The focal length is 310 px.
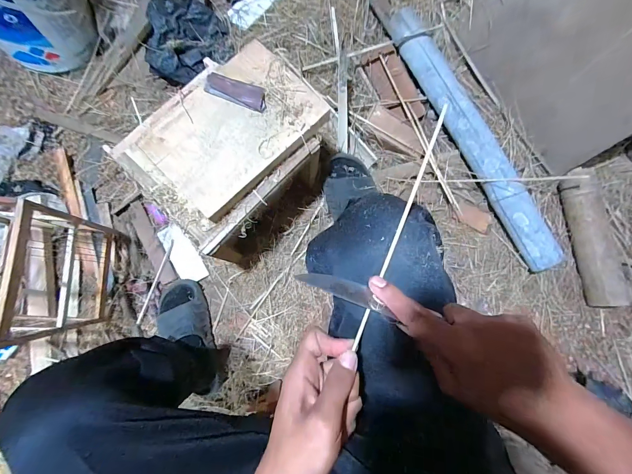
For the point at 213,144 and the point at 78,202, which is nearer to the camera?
the point at 213,144

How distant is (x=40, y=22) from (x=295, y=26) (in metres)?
0.585

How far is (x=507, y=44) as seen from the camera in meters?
0.745

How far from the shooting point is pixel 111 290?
765 mm

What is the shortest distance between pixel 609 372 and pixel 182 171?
1.031 meters

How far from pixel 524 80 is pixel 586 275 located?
1.630ft

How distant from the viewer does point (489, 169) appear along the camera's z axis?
73.6 centimetres

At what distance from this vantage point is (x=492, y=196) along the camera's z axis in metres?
0.752

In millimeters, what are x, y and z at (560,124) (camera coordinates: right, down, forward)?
(580, -268, 733)

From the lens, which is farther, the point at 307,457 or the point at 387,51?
the point at 387,51

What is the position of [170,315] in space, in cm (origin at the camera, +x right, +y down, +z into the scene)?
(-33.7, 18.2, 71.7)

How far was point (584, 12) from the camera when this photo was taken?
618mm

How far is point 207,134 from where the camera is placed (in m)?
0.530

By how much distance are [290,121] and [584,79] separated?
0.650m

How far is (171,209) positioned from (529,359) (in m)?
0.540

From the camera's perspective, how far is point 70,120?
82.2 cm

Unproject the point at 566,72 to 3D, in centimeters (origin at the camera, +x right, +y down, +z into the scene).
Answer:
(55.6, -36.4, 68.3)

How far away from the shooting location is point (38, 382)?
300mm

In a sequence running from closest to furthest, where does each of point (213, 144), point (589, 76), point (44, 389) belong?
point (44, 389)
point (213, 144)
point (589, 76)

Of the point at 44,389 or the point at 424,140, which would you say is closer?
the point at 44,389

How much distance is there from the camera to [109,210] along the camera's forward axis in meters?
0.786

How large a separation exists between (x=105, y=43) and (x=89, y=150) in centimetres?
29.8

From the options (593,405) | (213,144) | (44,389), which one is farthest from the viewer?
(213,144)
